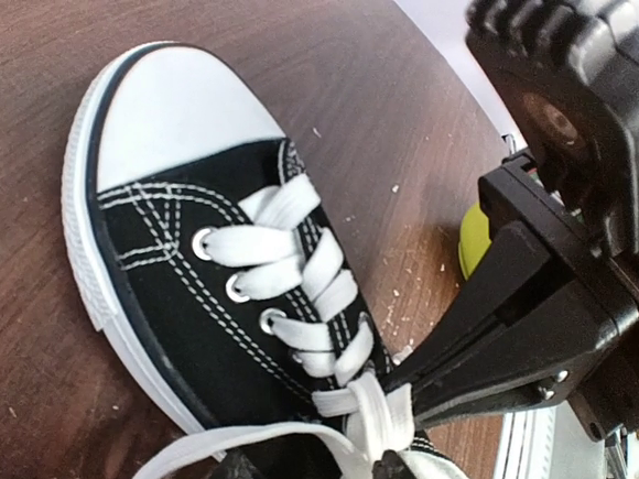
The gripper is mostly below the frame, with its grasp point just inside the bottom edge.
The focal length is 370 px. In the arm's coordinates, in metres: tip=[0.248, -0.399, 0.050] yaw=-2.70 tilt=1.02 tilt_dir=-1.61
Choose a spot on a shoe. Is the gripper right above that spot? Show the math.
Shoe: at (217, 285)
Spot straight below the gripper: (285, 464)
Error right in the picture: about -0.028 m
Error up in the picture: about 0.051 m
Picture right, in the arm's axes = (cos(yaw), sin(yaw)) = (cos(-2.70), sin(-2.70)) = (-0.904, -0.427)
Picture up, in the arm's axes = (-sin(yaw), cos(yaw)) = (0.427, -0.904)
Move = error right * picture right + error up * picture up = -0.028 * (-0.904, -0.427) + 0.051 * (0.427, -0.904) = (0.047, -0.034) m
Goal = tip + move = (0.248, -0.399) + (0.047, -0.034) = (0.295, -0.433) m
Length of the move = sqrt(0.047^2 + (-0.034)^2) = 0.058 m
Lined up (within 0.02 m)? 0.058 >= 0.02, so no
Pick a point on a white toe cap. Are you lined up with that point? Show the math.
White toe cap: at (181, 109)
Spot straight below the gripper: (285, 464)
Error right in the picture: about -0.054 m
Error up in the picture: about 0.098 m
Picture right, in the arm's axes = (cos(yaw), sin(yaw)) = (cos(-2.70), sin(-2.70)) = (-0.904, -0.427)
Picture up, in the arm's axes = (-sin(yaw), cos(yaw)) = (0.427, -0.904)
Move = error right * picture right + error up * picture up = -0.054 * (-0.904, -0.427) + 0.098 * (0.427, -0.904) = (0.091, -0.066) m
Goal = tip + move = (0.248, -0.399) + (0.091, -0.066) = (0.339, -0.465) m
Length of the move = sqrt(0.091^2 + (-0.066)^2) = 0.112 m
Lined up (within 0.02 m)? 0.112 >= 0.02, so no
